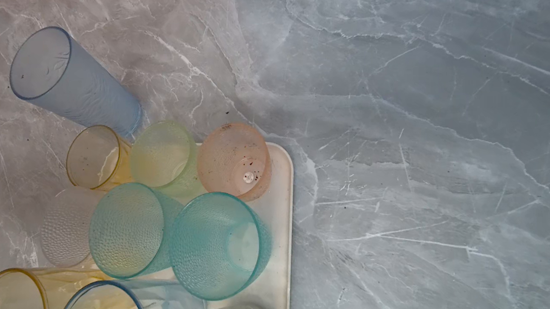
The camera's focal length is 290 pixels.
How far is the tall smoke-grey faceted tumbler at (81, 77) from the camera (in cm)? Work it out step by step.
Actual span ≈ 7.3 cm
Opposite edges: (65, 117), (91, 55)
Span in pixels = √((91 - 65)² + (117 - 55)²) = 67 px
Distance = focal length × actual span / span in pixels = 290 × 7.3 / 67 = 31.6 cm
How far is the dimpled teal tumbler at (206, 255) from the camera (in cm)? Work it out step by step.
Actual span ≈ 7.9 cm
Opposite edges: (180, 282), (252, 210)
Span in pixels = √((252 - 180)² + (282 - 210)²) = 102 px
Distance = focal length × actual span / span in pixels = 290 × 7.9 / 102 = 22.5 cm
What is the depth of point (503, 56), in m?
0.32
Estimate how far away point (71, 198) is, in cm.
30.0
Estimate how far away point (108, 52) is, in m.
0.48
